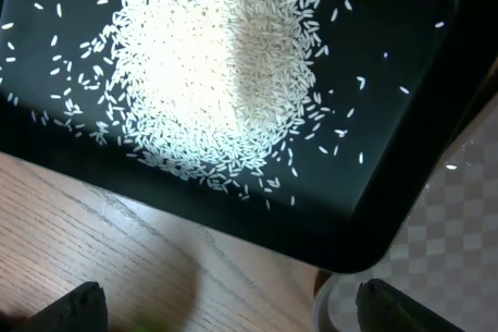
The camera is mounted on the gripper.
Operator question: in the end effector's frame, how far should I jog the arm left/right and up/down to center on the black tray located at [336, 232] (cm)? 7.3cm right / 6.7cm down
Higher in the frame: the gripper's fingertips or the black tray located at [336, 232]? the black tray located at [336, 232]
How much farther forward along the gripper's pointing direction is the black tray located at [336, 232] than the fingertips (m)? 0.126m
